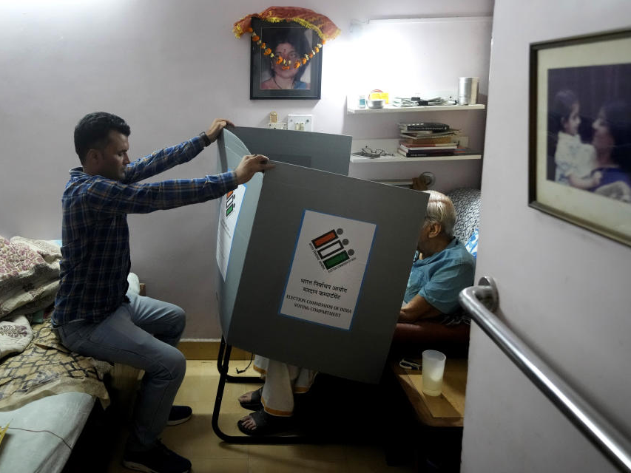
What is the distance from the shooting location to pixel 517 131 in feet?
2.70

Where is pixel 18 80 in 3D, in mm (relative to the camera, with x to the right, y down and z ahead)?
(-1378, -723, 2479)

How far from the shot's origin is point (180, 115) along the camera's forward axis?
2.59 meters

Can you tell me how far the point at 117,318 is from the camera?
1.94m

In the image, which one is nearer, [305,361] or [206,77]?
[305,361]

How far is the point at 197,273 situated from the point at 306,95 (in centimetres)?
106

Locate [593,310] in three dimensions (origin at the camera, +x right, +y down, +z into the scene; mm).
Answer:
(336, 89, 659)

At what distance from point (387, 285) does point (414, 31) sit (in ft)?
4.92

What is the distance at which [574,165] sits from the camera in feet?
2.18

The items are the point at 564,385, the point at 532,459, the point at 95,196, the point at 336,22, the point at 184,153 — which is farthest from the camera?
the point at 336,22

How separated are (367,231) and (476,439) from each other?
0.74 m

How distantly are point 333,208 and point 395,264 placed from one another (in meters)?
0.27

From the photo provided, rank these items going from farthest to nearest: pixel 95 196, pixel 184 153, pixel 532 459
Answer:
1. pixel 184 153
2. pixel 95 196
3. pixel 532 459

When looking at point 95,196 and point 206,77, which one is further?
point 206,77

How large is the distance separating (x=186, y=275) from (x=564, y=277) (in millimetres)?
2316

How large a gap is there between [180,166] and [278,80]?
63 centimetres

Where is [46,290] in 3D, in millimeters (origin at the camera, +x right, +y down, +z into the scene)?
(-1127, 228, 2241)

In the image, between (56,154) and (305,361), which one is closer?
(305,361)

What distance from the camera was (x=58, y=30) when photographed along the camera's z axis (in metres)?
2.45

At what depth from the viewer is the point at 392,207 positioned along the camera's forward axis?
5.27 feet

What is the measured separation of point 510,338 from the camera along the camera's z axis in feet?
2.34

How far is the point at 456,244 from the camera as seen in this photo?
215 cm

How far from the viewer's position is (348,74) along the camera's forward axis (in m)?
2.63
